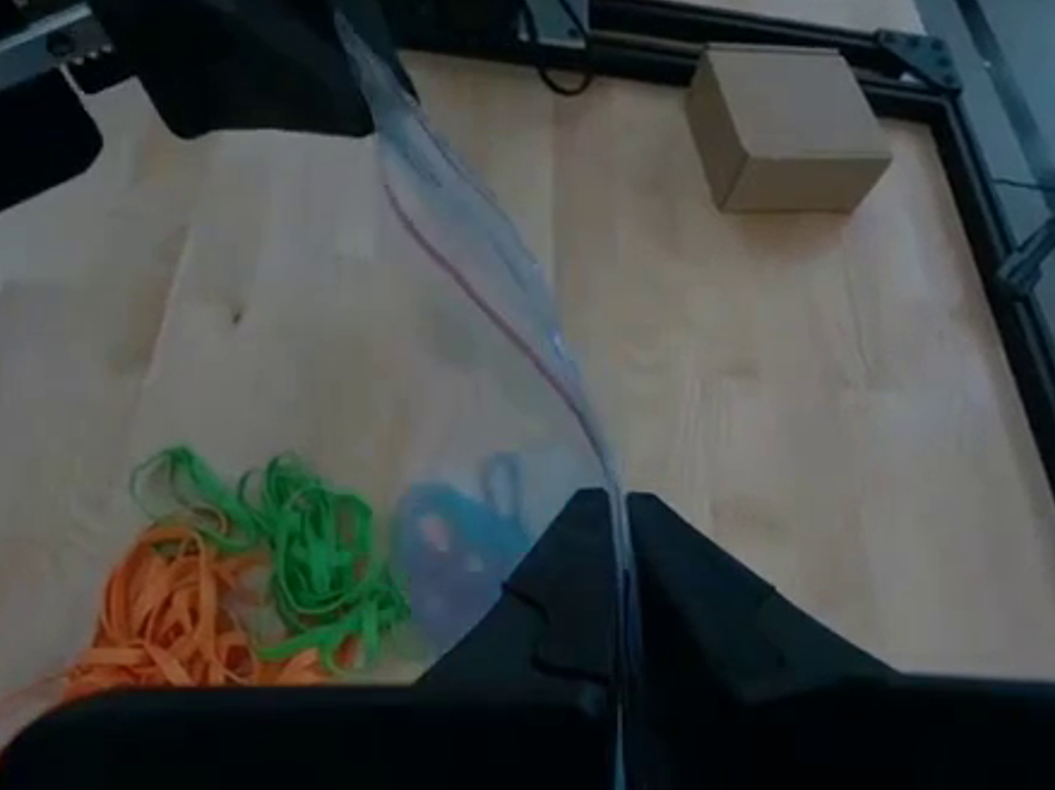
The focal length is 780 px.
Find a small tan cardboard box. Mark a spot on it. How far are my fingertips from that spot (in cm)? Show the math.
Where the fingertips would meet: at (611, 522), depth ≈ 10.9 cm
Small tan cardboard box: at (779, 116), depth ≈ 51.3 cm
Forward = object depth - fingertip depth = 51.3 - 10.9 = 40.4 cm
Right of the fingertips ≈ 15.0 cm
Down from the fingertips ≈ -20.0 cm
Straight-line distance = sqrt(forward^2 + right^2 + down^2) = sqrt(40.4^2 + 15.0^2 + (-20.0)^2) = 47.5 cm
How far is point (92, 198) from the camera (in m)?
0.456
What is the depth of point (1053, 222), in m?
0.538
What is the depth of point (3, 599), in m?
0.341
